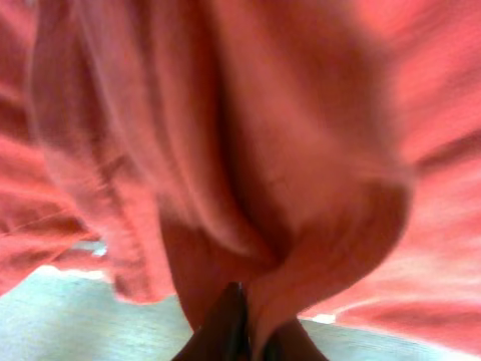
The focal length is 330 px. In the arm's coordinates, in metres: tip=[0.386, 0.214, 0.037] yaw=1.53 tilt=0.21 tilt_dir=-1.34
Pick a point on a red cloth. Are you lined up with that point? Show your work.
Red cloth: at (228, 134)
Where the gripper would land: (265, 238)
Gap right in the image ≈ -0.015 m
Gap up in the image ≈ 0.037 m
Image right, in the arm's axes = (cos(yaw), sin(yaw)) = (cos(1.53), sin(1.53)) = (0.041, 0.999)
Image up, in the arm's axes = (-sin(yaw), cos(yaw)) = (-0.999, 0.041)
Move = gap right × image right + gap up × image up = -0.015 × (0.041, 0.999) + 0.037 × (-0.999, 0.041) = (-0.038, -0.013) m
Goal = tip + move = (0.386, 0.214) + (-0.038, -0.013) = (0.348, 0.201) m
Distance to move = √((-0.038)² + (-0.013)²) = 0.040 m
Lined up (within 0.02 m)? 0.040 ≥ 0.02, so no
